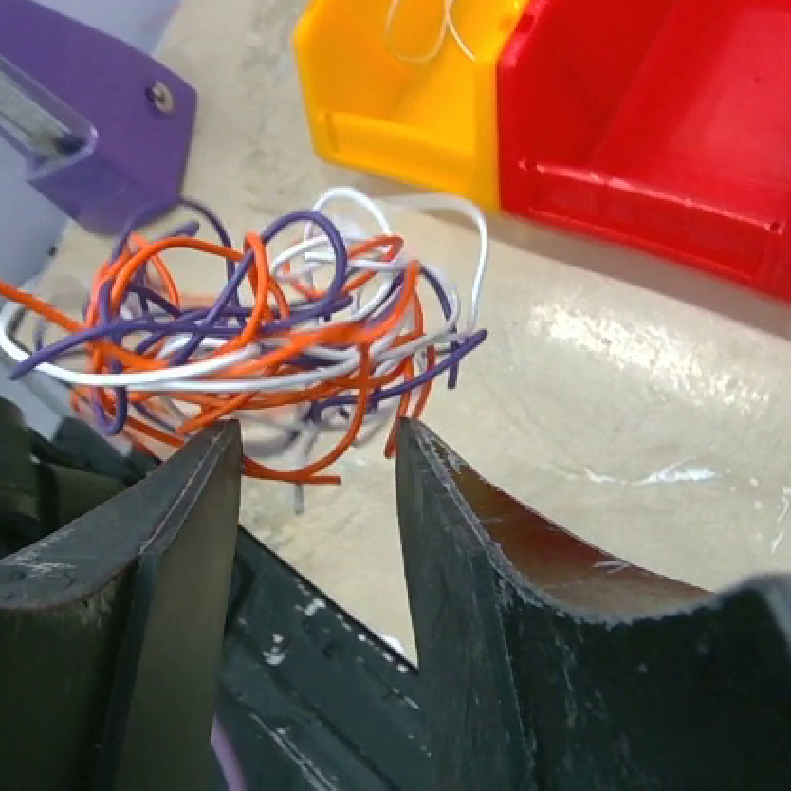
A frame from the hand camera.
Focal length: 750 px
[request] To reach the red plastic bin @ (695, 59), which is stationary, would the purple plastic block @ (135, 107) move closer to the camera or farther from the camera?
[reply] closer
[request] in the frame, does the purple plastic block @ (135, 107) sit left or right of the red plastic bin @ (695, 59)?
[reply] left
